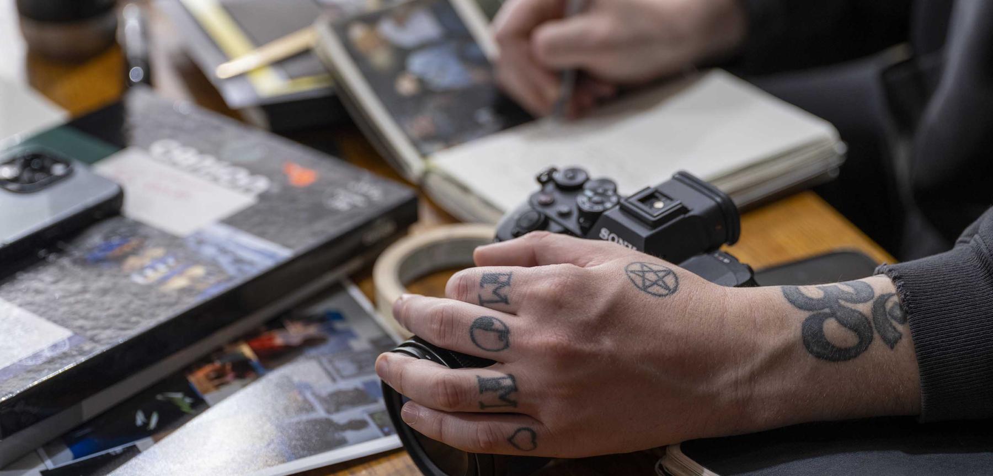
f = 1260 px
What distance is the camera body near <640, 220> from the camera at?
(a) 0.259 metres
(b) 0.509 metres
(c) 0.132 metres
-> b
